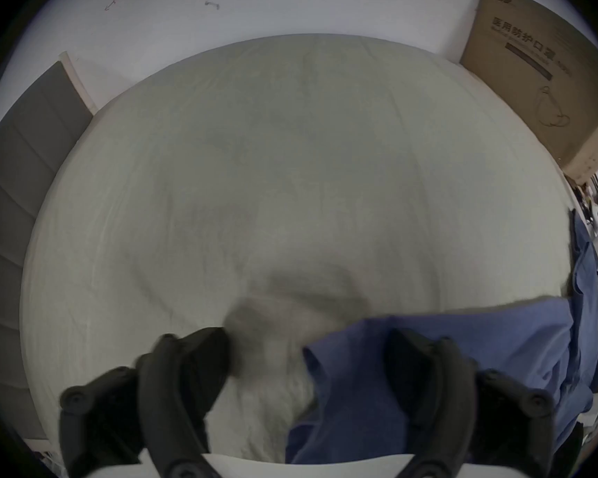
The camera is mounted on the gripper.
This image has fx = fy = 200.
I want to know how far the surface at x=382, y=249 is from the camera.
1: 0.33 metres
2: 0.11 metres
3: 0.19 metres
2

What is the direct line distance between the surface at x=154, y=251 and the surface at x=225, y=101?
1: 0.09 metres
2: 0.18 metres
2

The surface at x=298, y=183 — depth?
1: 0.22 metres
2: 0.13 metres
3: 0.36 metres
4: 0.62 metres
2

